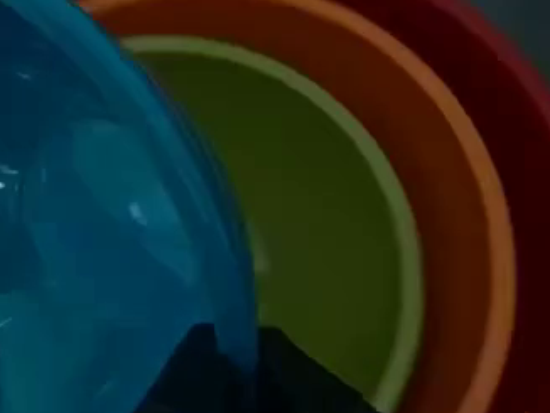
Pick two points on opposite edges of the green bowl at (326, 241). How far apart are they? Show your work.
True span ≈ 14.7 cm
Edge pixels: (227, 44), (400, 395)
Span in the image = √((400 − 227)² + (395 − 44)²) = 391 px
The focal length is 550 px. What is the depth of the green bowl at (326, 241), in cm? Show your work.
Depth = focal length × true span ÷ span in the image = 550 × 14.7 ÷ 391 = 20.7 cm
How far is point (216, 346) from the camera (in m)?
0.093
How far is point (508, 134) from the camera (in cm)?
19.2
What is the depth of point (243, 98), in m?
0.224
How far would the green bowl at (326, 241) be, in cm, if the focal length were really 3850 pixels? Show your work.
Depth = focal length × true span ÷ span in the image = 3850 × 14.7 ÷ 391 = 144.7 cm
